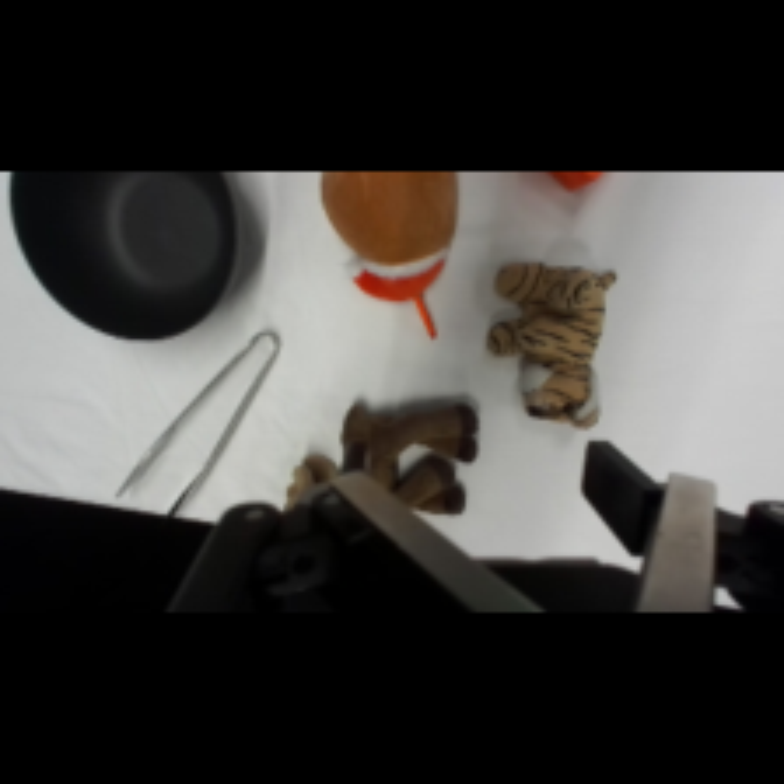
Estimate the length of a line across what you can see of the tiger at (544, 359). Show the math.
Real size ≈ 11.9 cm
Endpoints: (538, 413), (556, 267)
Size in pixels = √((556 − 538)² + (413 − 267)²) = 147 px
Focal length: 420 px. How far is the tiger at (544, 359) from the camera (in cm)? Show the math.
Distance = focal length × real size ÷ size in pixels = 420 × 11.9 ÷ 147 = 34.0 cm
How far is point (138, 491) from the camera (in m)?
0.455
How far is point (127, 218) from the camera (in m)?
0.372
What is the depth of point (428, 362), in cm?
39.6
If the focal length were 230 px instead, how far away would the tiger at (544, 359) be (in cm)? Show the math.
Distance = focal length × real size ÷ size in pixels = 230 × 11.9 ÷ 147 = 18.6 cm
